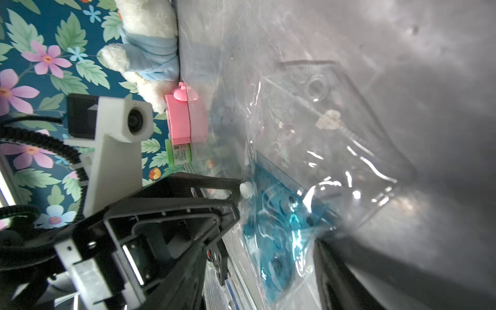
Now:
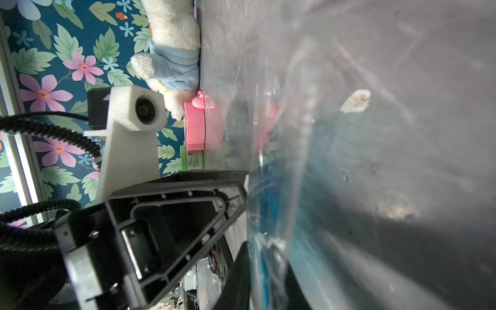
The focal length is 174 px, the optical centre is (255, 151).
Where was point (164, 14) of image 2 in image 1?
[134, 0]
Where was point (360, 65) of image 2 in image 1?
[332, 86]
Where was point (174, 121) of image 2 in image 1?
[156, 114]
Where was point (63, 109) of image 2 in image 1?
[31, 107]
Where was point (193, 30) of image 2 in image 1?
[169, 16]
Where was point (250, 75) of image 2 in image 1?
[232, 75]
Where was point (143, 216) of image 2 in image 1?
moved
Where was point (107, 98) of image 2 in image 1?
moved
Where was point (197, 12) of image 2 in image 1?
out of view
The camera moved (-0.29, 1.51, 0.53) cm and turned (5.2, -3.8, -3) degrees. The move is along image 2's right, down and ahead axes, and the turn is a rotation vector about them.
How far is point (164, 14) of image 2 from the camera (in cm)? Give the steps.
In image 1: (134, 0)
Lens distortion: small, but non-square pixels can throw off triangulation
Depth ≈ 32.3 cm
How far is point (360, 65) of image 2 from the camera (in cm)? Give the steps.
In image 1: (332, 86)
Lens distortion: small, but non-square pixels can throw off triangulation
Depth ≈ 7.1 cm
